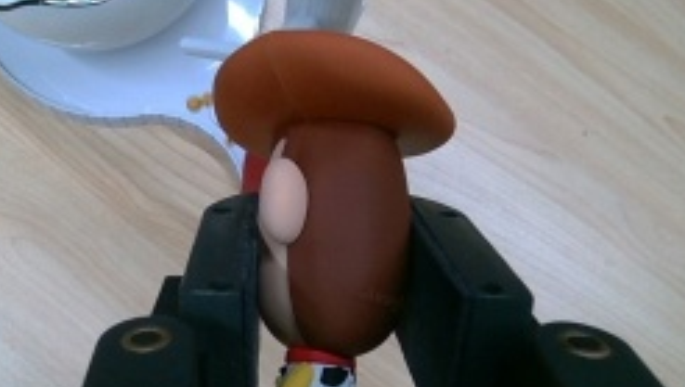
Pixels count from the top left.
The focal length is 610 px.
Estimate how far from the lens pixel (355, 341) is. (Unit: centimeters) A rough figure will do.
approximately 9 cm
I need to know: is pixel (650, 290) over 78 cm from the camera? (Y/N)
N
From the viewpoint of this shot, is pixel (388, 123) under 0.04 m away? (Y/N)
N
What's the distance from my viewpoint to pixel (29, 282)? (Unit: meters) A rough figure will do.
approximately 0.31 m
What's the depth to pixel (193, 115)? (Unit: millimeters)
approximately 325 mm
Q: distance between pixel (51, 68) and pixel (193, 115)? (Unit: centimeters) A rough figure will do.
approximately 8 cm
